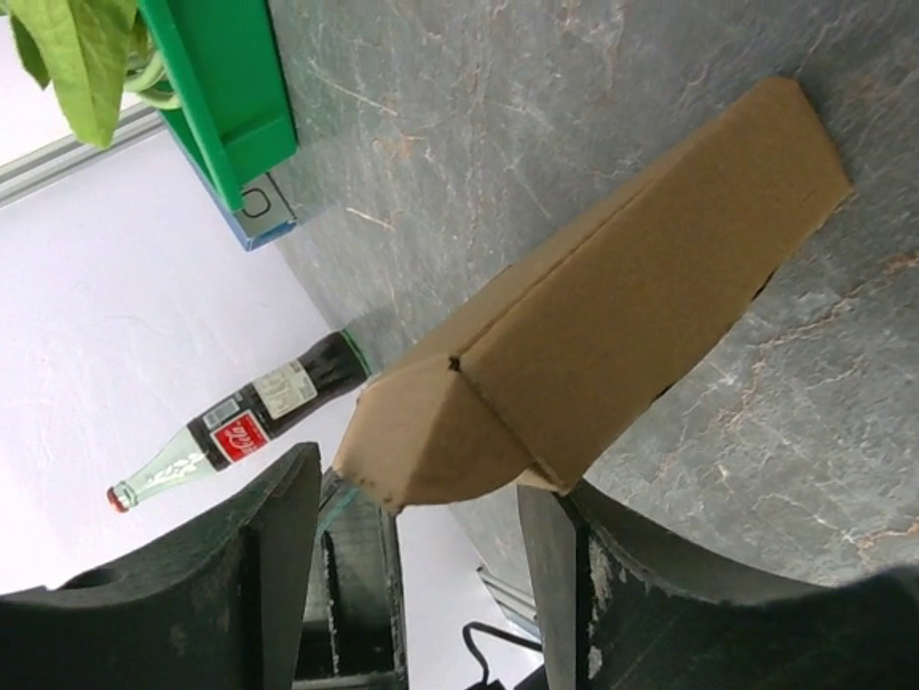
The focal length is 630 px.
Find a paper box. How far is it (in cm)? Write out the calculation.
Pixel: (605, 320)
Edges: (386, 505), (827, 137)
Size in pixels = √((827 - 386)² + (505 - 137)²) = 574 px
True size ≈ 10.3 cm
Depth = focal length × true size / size in pixels = 630 × 10.3 / 574 = 11.3 cm
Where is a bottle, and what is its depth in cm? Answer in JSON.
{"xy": [236, 432], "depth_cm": 61.5}
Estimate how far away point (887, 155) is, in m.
0.106
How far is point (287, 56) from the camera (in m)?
0.338
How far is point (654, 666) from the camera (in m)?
0.065
